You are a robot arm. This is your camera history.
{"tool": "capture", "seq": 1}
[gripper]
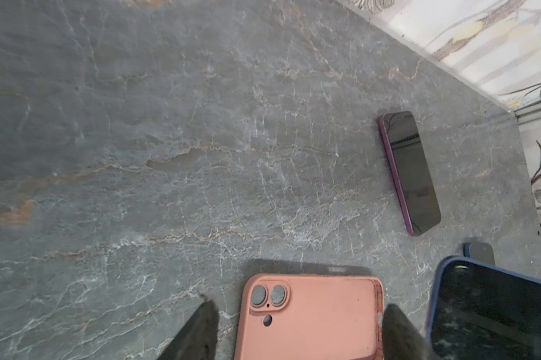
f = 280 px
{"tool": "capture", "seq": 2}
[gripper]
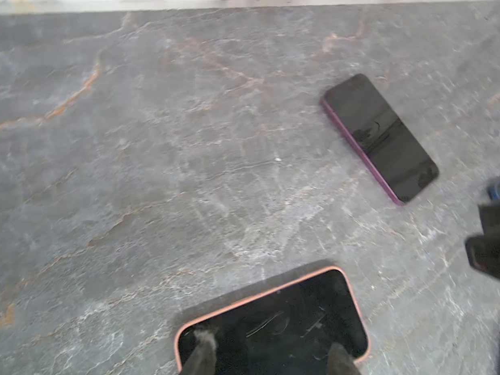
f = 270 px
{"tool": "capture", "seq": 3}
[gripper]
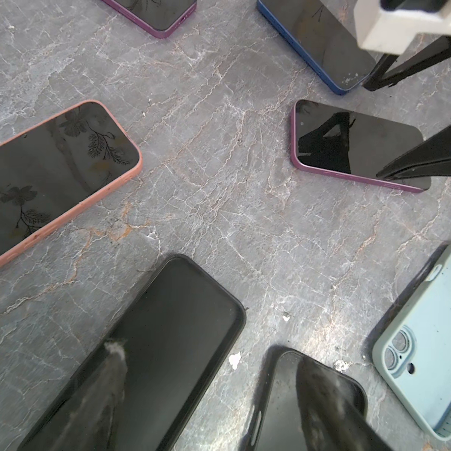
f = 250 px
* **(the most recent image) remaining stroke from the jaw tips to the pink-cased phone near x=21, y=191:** 11.3 cm
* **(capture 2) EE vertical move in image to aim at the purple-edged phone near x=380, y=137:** up
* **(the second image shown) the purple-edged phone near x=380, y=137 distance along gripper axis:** 23.4 cm
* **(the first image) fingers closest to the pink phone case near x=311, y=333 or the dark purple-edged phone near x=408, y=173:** the pink phone case
